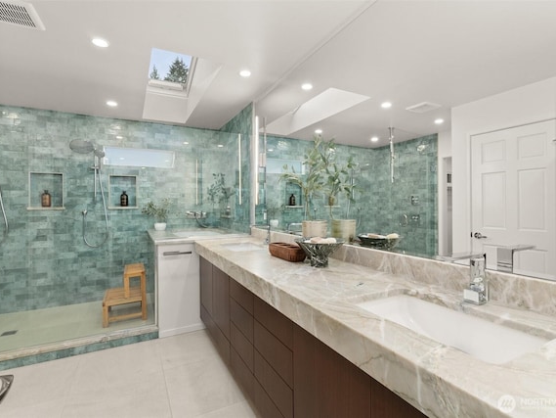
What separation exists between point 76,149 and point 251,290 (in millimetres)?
3312

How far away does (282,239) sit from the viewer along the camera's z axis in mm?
2501

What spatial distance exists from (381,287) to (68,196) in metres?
3.85

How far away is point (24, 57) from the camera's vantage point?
2.18m

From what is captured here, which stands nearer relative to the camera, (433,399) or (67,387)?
(433,399)

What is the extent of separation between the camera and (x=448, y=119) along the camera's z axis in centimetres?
119

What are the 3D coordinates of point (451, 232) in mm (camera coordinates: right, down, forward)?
(733, 99, 1209)

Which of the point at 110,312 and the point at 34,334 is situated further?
the point at 110,312

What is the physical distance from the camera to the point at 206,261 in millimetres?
2625

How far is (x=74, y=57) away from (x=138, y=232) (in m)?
2.25

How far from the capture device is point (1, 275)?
3.17 m

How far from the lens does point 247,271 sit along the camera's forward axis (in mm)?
1547

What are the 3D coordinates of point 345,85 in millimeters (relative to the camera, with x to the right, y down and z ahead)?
(436, -798, 1850)

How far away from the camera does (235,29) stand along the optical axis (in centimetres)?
185

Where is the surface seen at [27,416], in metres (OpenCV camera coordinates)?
(-1.52, 1.26, 1.71)

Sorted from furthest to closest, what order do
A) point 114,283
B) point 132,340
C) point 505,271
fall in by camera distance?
point 114,283, point 132,340, point 505,271

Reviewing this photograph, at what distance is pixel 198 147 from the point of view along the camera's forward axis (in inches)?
162

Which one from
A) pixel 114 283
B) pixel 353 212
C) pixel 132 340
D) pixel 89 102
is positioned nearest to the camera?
pixel 353 212

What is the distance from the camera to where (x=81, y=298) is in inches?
139

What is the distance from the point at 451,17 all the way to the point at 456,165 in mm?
700

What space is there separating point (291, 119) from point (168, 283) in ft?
6.33

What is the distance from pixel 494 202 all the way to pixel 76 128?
4197 mm

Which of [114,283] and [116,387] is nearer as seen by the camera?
[116,387]
